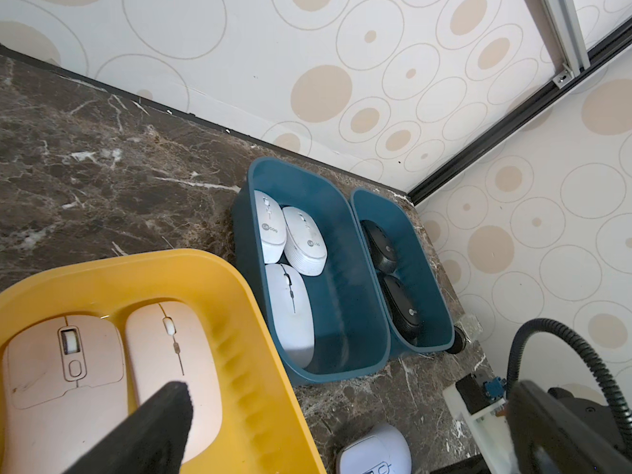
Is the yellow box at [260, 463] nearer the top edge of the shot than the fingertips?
no
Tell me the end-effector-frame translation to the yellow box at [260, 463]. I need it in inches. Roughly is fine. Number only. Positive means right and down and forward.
-3, +8, +3
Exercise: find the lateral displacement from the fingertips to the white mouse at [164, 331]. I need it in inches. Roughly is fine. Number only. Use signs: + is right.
-6
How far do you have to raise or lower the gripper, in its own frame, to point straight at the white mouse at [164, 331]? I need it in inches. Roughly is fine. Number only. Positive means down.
+4
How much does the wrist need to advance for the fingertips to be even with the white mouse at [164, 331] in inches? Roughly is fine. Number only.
5
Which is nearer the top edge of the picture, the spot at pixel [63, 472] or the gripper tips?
the gripper tips
